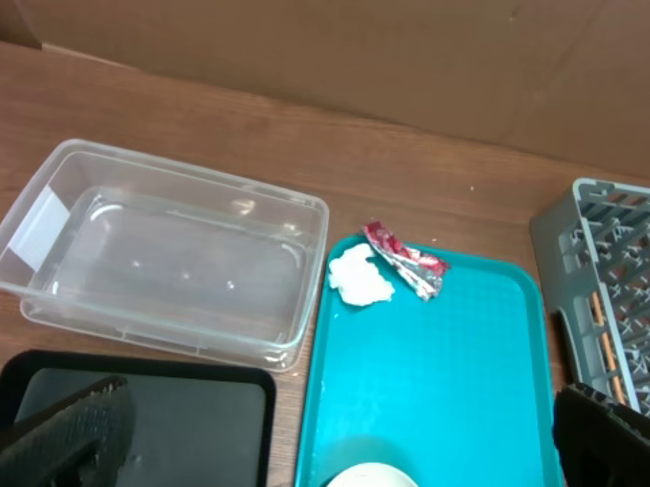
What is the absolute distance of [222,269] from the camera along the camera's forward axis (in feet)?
1.857

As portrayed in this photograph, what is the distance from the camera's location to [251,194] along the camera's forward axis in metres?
0.523

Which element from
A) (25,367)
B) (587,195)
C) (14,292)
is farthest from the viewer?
(587,195)

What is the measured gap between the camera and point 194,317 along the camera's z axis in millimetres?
531

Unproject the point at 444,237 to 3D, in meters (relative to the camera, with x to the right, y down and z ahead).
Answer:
(0.178, -0.009, 0.644)

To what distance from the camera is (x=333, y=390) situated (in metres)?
0.514

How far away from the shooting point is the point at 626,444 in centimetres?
7.0

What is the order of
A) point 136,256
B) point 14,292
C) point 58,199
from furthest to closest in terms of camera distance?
point 136,256 > point 58,199 > point 14,292

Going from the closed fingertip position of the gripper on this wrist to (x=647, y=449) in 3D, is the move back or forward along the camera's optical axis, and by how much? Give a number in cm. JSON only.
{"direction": "back", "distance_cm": 3.0}

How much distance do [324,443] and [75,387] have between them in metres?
0.273

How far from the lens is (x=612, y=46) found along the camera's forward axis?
56.9 centimetres

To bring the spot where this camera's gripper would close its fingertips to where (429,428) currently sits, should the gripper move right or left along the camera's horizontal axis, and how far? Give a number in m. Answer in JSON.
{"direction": "right", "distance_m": 0.119}

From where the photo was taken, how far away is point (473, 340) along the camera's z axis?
0.570m

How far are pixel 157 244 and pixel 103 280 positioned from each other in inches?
2.96

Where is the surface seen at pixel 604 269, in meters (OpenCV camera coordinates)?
(0.419, 0.040, 0.636)

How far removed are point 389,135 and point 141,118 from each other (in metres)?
0.385

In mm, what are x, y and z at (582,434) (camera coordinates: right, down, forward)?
(50, 37, 83)

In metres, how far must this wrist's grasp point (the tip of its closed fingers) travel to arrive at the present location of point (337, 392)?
0.441

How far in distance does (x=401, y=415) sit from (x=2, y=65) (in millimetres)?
758

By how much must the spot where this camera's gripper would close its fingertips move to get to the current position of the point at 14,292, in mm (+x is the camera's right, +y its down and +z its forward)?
(-295, 12, 329)

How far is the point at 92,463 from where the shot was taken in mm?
84

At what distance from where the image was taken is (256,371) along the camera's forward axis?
493mm

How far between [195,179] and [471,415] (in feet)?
1.424

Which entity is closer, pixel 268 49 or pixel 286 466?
pixel 286 466

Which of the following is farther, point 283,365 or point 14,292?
point 283,365

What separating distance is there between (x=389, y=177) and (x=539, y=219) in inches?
9.38

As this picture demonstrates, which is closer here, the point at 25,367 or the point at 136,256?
the point at 25,367
